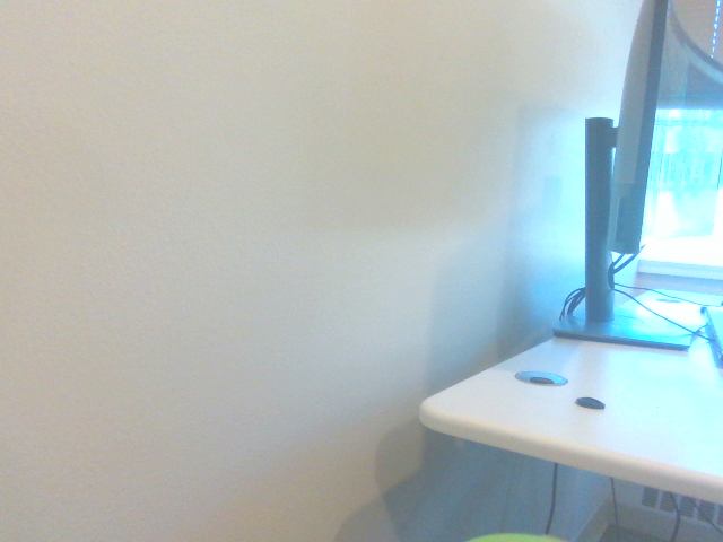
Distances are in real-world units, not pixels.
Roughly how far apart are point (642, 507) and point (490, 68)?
62.63 inches

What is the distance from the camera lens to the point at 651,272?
2088 mm

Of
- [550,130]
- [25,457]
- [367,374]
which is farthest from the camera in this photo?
[550,130]

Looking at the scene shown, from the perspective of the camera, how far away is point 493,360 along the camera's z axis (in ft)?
3.857

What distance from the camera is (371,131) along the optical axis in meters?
0.773

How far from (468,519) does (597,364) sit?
37.6cm

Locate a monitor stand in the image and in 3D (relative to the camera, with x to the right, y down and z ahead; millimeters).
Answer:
(599, 226), at (434, -82, 1222)

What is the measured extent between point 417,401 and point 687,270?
1415mm

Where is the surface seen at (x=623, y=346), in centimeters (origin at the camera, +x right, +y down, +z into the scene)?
(43.8, 12.6, 112.4)

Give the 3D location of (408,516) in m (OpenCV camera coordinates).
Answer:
(0.067, 0.355, 0.966)

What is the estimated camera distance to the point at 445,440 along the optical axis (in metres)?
1.050

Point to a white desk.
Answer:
(633, 425)

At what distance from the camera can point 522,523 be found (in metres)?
1.412

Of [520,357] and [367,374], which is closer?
[367,374]

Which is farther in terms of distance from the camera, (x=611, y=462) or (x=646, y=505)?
(x=646, y=505)

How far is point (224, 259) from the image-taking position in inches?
23.58

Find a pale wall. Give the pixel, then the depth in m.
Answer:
[226,261], 0.602 m

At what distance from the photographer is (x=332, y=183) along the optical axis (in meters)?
0.722

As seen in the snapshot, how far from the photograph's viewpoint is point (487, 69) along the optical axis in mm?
1015

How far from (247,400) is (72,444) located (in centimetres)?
18.6
